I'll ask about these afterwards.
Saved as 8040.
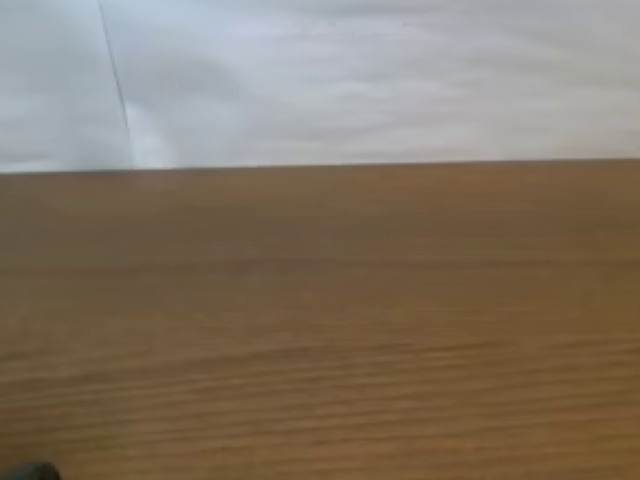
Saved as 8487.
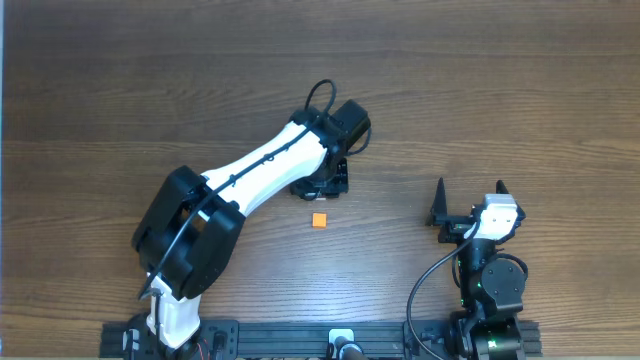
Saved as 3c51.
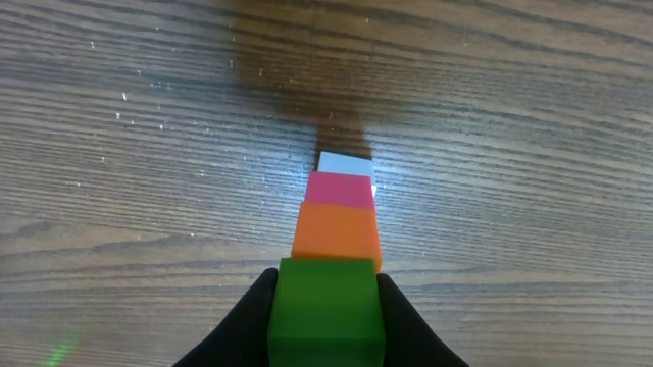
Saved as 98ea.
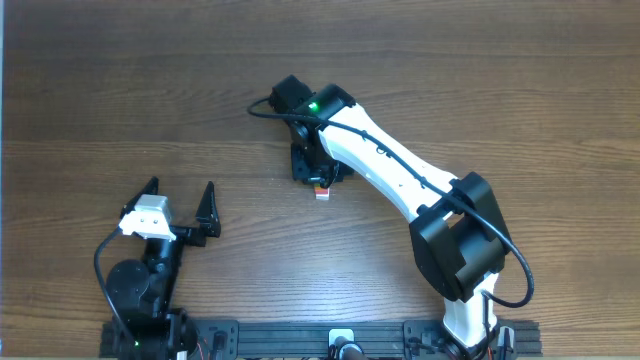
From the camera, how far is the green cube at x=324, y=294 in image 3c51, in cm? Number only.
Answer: 8.1
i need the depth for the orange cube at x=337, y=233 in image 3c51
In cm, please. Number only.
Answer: 10.1
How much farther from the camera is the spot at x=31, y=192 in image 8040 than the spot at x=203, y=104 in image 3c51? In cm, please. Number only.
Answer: 48.3
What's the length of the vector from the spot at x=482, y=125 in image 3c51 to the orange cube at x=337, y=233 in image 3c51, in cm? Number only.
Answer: 9.6
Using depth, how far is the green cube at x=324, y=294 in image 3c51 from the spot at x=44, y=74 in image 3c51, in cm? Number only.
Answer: 16.3
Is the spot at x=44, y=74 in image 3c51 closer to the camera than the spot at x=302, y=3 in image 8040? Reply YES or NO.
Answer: YES
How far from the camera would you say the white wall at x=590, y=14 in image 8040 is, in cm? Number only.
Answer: 56.3
